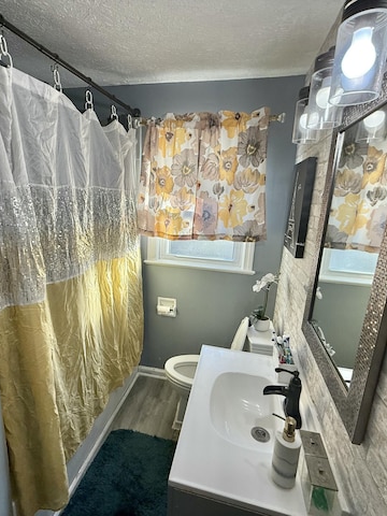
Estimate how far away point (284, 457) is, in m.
0.740
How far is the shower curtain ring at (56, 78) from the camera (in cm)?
114.3
